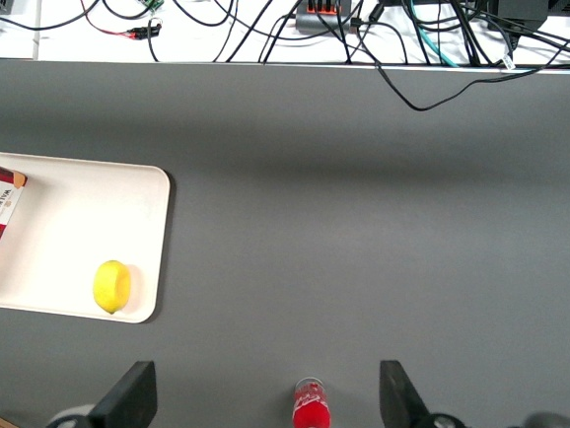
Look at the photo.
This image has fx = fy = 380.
(1) Operator question: is the bottle on the right of the gripper?
Solution: yes
(2) remaining end effector advance to the bottle, in inches?
Solution: 12.0 in
